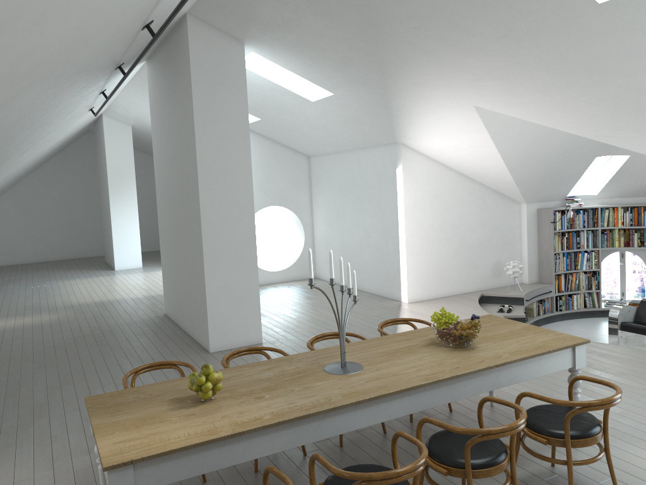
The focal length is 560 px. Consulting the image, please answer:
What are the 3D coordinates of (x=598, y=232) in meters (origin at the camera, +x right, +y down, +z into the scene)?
(5.04, 0.13, 10.22)

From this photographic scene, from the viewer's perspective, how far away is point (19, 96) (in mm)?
4143

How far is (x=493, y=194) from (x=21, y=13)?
872 centimetres

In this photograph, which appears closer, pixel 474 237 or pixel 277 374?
pixel 277 374

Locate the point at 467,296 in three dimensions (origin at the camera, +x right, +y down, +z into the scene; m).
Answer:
(2.45, 1.20, 9.47)

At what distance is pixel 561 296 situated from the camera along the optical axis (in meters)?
10.2

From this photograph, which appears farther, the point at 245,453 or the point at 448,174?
the point at 448,174

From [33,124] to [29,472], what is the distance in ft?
12.7

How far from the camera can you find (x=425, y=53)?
578 cm

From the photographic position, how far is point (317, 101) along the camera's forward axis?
27.2 feet

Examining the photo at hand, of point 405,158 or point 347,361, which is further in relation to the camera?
point 405,158

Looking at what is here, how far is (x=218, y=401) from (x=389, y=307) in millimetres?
5899

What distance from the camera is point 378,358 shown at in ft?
12.8

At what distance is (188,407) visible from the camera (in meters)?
3.21

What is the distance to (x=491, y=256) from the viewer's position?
9.98 m

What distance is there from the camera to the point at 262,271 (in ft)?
37.9

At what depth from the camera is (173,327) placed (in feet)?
27.5

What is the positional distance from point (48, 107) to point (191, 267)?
2662 mm

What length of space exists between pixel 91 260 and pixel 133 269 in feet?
10.9

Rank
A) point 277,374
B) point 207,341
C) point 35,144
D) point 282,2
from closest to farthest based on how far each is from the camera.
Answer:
point 277,374 < point 282,2 < point 207,341 < point 35,144

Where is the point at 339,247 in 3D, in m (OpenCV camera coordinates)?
(0.33, 0.43, 11.08)

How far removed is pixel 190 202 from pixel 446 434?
483 centimetres

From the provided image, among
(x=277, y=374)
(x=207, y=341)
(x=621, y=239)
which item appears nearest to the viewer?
(x=277, y=374)
